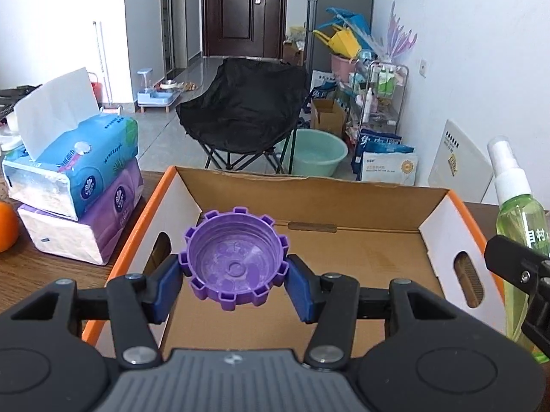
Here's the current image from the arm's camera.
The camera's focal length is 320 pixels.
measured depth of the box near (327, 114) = 197 cm
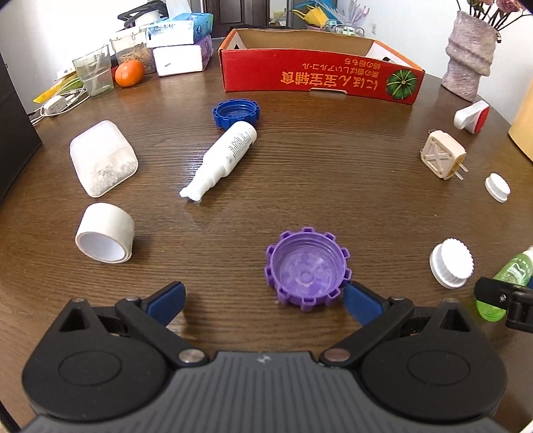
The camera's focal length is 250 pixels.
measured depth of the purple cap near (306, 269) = 16 cm
